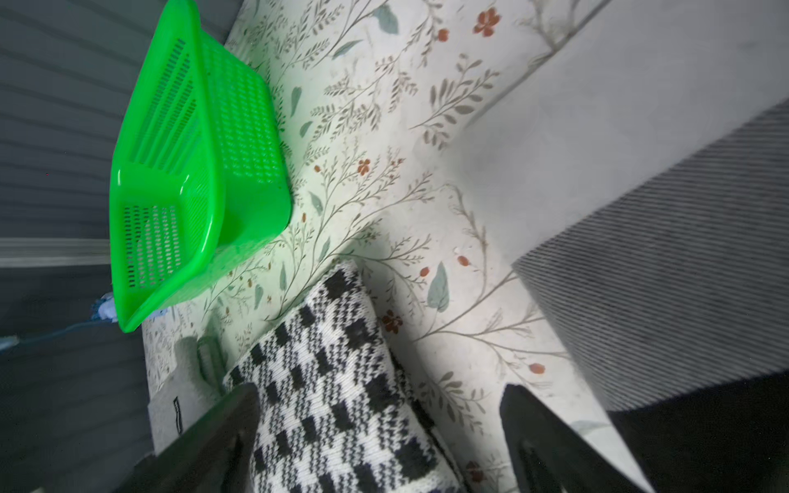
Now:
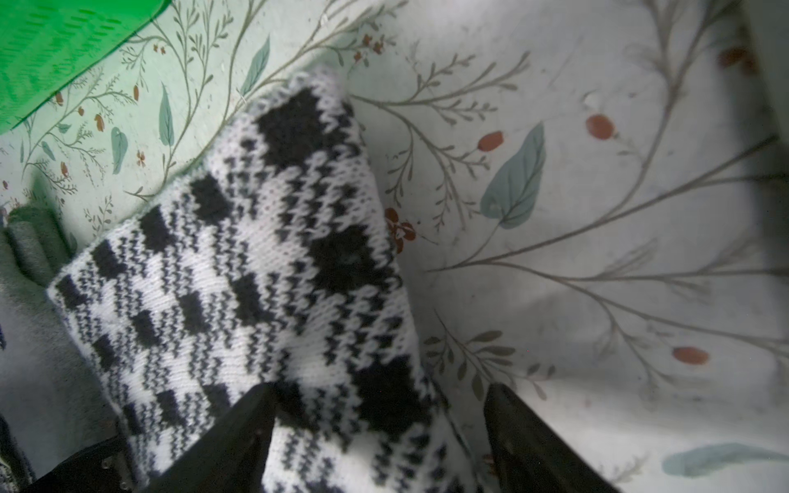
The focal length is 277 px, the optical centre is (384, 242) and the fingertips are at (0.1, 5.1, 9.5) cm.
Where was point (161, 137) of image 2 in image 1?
[280, 287]
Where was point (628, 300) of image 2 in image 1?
[501, 342]
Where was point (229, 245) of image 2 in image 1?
[314, 336]
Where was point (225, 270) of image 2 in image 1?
[312, 349]
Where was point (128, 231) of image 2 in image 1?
[269, 337]
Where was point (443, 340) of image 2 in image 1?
[427, 383]
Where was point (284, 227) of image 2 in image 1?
[335, 323]
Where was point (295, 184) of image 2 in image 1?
[338, 305]
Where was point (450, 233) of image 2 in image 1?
[418, 319]
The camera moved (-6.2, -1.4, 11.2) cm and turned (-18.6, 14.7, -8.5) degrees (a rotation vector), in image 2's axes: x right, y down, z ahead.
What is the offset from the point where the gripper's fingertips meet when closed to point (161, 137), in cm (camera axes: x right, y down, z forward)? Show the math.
Match in image 1: (280, 287)
Lens distortion: small, but non-square pixels can throw off triangulation
Depth by eye: about 17.9 cm
Right of the camera: about -14.4 cm
Down from the camera: about -6.3 cm
From the fingertips = (right, down, depth) - fingertips = (-14.4, -6.3, 17.9) - (0.1, 5.1, 9.5) = (-14.5, -11.4, 8.4) cm
Between the fingers? no
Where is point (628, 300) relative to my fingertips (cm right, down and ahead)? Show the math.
Match in image 1: (501, 342)
Lens distortion: small
Corrected for the turn = (501, 342) rotated by (18.6, -14.7, 8.5) degrees = (411, 254)
Disparity in x = 411 - 628 = -217 px
Pixels from centre = 411 - 384 = 27 px
Depth = (focal length * move right - pixels from centre * move ahead) / disparity = (277 * (-6.2) - 27 * 11.2) / (-217) = (-1717.4 - 302.4) / (-217) = -2019.8 / (-217) = 9.3 cm
Right of the camera: about 8.3 cm
Down from the camera: about 1.8 cm
From the fingertips = (right, down, depth) - fingertips = (8.3, 1.8, 9.3) - (0.1, 5.1, 9.5) = (8.2, -3.3, -0.2) cm
Between the fingers? no
